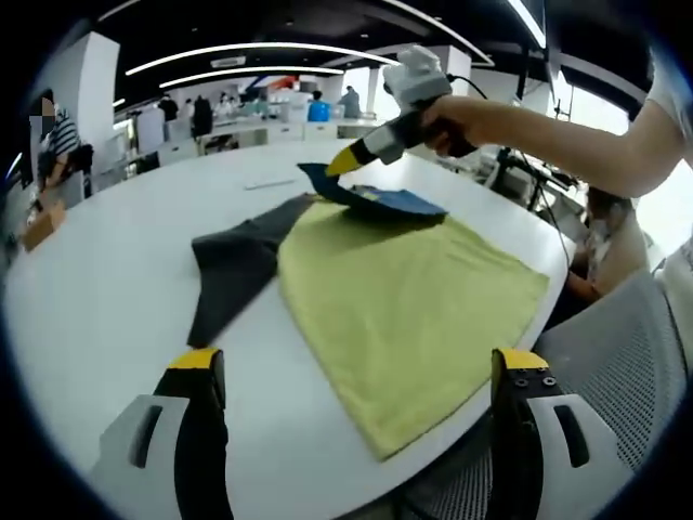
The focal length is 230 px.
For this image, is pixel (489, 137) less than 100 mm away from the camera? Write 1 for yes and 0 for no.
0

Give an estimate of the distance between pixel (489, 137) and pixel (326, 122). Roughly is fine.
approx 2519 mm

How far does pixel (545, 267) lie from the point of view of this shot? Roughly is fine.
Looks like 333 mm.

